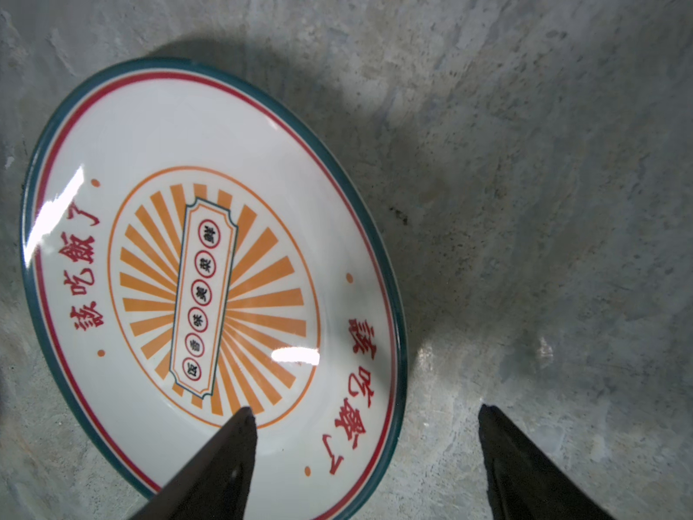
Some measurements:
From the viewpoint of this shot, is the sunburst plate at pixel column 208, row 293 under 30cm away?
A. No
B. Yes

B.

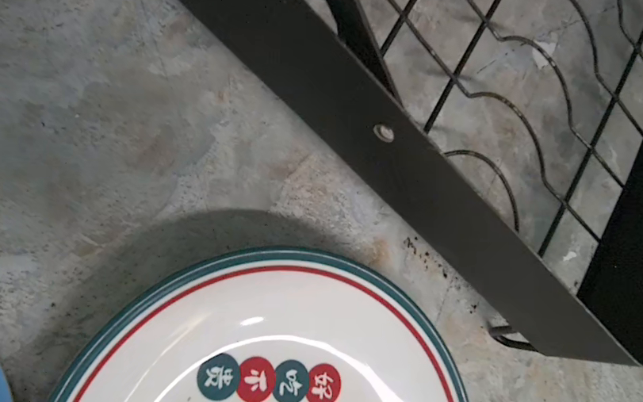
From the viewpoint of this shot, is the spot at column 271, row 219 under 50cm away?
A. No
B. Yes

B.

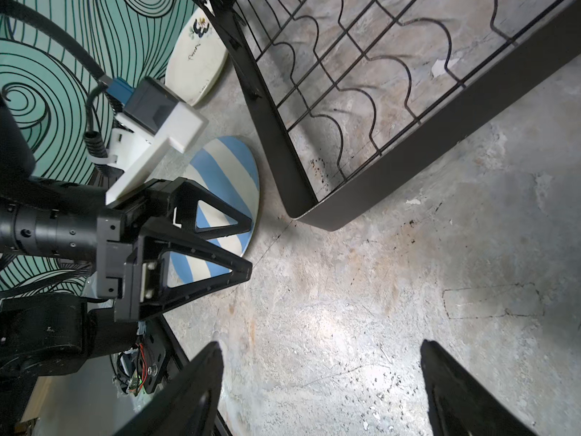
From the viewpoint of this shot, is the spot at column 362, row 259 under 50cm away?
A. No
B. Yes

B.

